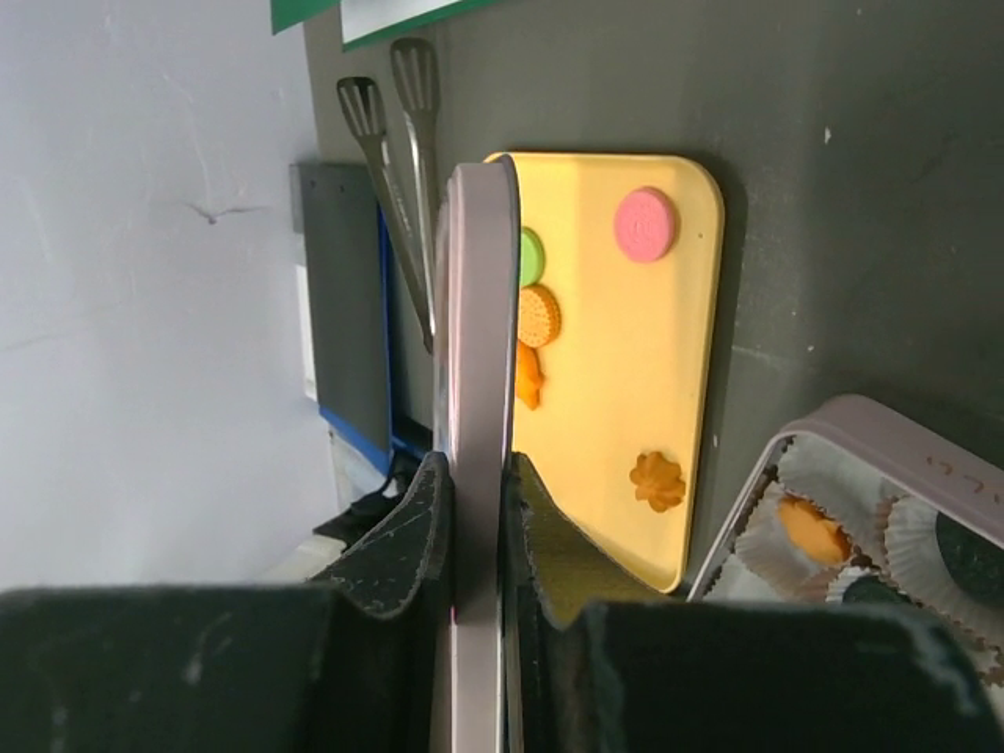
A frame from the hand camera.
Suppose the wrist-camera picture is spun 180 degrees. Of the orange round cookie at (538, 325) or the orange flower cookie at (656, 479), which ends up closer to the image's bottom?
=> the orange round cookie
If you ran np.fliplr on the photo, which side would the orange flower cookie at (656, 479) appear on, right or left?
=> left
